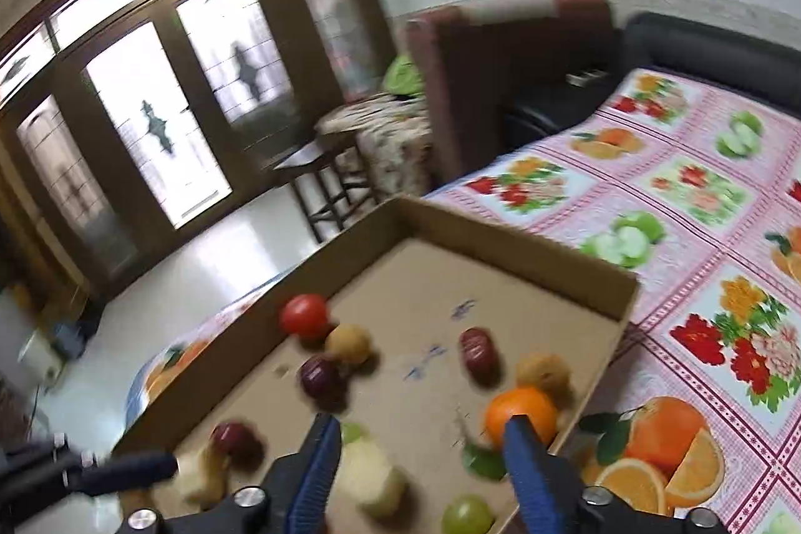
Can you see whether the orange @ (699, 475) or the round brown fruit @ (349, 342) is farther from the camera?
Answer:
the round brown fruit
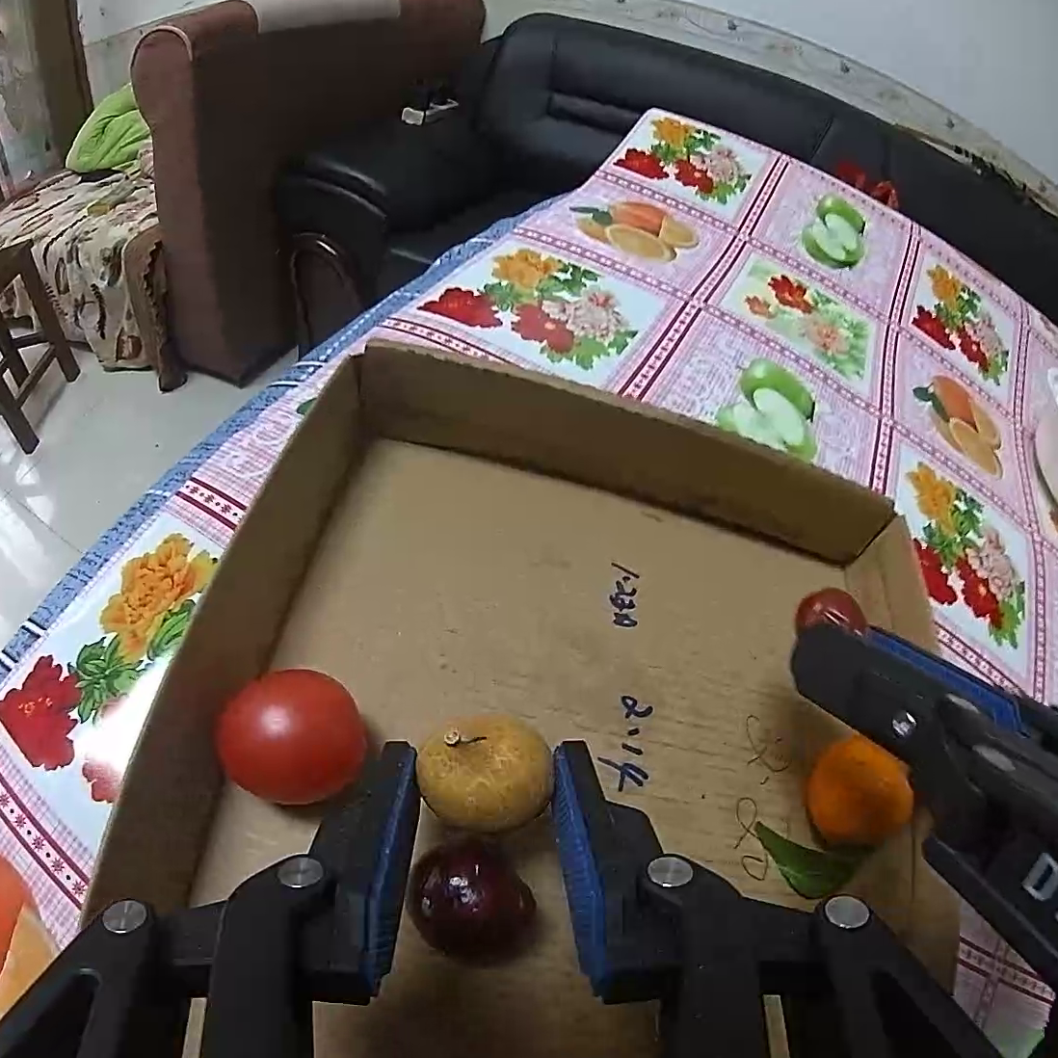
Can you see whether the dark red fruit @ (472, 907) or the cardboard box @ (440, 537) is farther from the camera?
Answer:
the cardboard box
